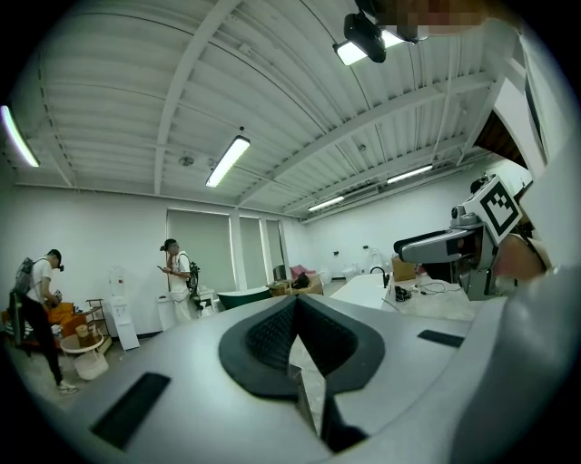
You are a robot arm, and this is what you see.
Between point (390, 149) and point (164, 249), the one that lies farther from the camera is point (390, 149).
Between point (253, 137) and point (170, 176), the one that lies farther from the camera is point (170, 176).
Between point (205, 118) and point (230, 227), the one that lies farther from the camera is point (230, 227).
Seen from the camera, point (228, 251) lies at a depth of 3.2 meters.
Going straight from point (164, 249) to point (170, 176) covers 1.3 meters.
The distance separating point (228, 251) and point (205, 118) is roughly 2.8 meters.
